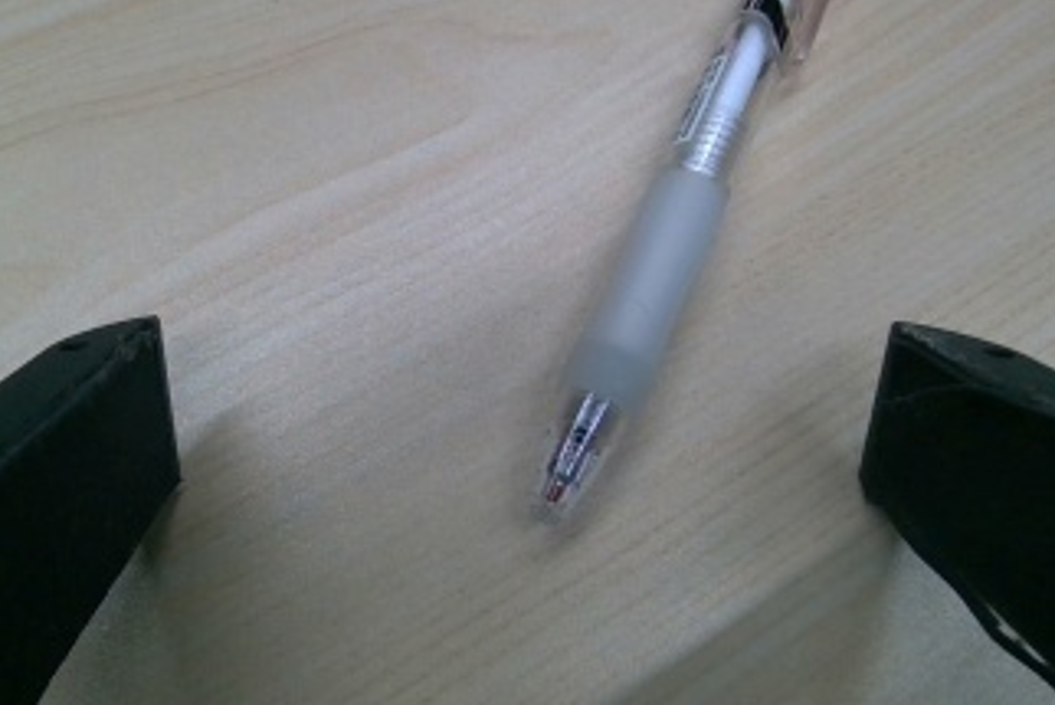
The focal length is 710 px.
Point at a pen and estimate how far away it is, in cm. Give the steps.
Location: (620, 345)
Endpoints: (648, 189), (717, 221)
Size in pixels = sqrt((717 - 648)^2 + (221 - 189)^2) = 76 px
Physical size ≈ 1.1 cm
Distance = focal length * physical size / size in pixels = 710 * 1.1 / 76 = 10.3 cm
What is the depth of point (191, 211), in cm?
11.7
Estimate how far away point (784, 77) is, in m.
0.129
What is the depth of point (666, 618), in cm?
8.9
